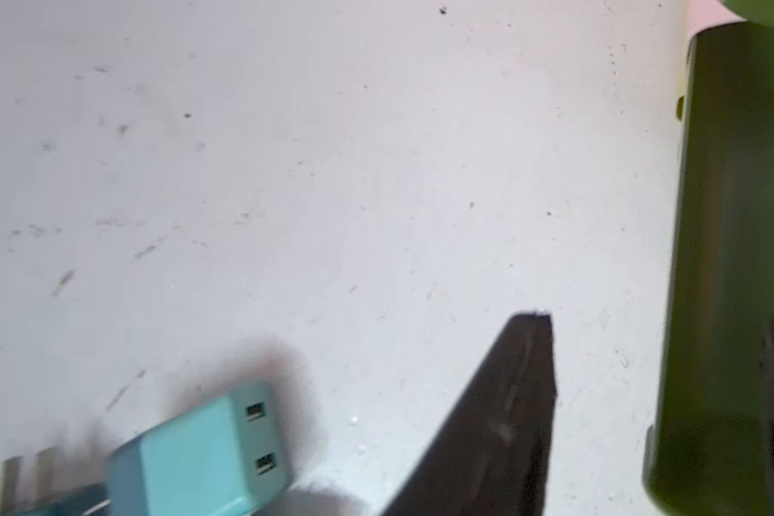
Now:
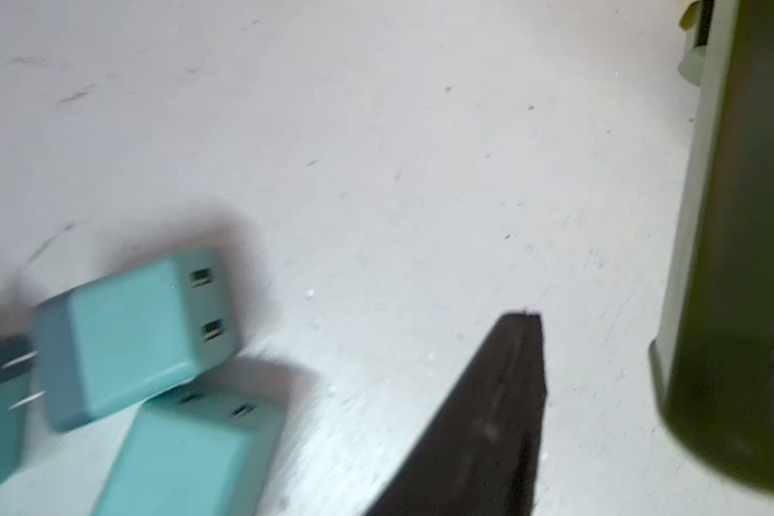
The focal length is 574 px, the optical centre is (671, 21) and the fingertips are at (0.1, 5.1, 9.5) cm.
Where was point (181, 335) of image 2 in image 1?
[237, 471]
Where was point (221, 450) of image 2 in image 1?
out of view
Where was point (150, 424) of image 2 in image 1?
out of view
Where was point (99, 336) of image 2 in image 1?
[165, 478]
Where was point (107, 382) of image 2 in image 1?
out of view
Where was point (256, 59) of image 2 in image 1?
[301, 197]
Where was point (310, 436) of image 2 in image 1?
out of view
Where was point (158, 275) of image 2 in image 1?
[217, 413]
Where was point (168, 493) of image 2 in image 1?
out of view
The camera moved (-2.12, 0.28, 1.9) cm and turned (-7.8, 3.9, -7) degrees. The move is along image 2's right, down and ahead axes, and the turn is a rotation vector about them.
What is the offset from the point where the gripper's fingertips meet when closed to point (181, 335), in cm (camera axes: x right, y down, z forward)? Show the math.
Same point in image 1: (237, 471)
Lens distortion: small, but non-square pixels can throw off triangulation
Depth ≈ 19.5 cm
Right of the camera ≈ -16.7 cm
Down from the camera ≈ 10.0 cm
Offset = (right, down, depth) − fingertips = (-16.7, 10.0, 19.5) − (0.1, 5.1, 9.5) = (-16.8, 4.9, 10.0) cm
Between the fingers? no
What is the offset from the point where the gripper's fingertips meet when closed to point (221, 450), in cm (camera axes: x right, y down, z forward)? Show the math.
Same point in image 1: out of view, so can't triangulate
Depth ≈ 18.9 cm
Right of the camera ≈ -14.9 cm
Down from the camera ≈ 13.2 cm
Offset = (right, down, depth) − fingertips = (-14.9, 13.2, 18.9) − (0.1, 5.1, 9.5) = (-15.0, 8.1, 9.4) cm
Between the fingers? no
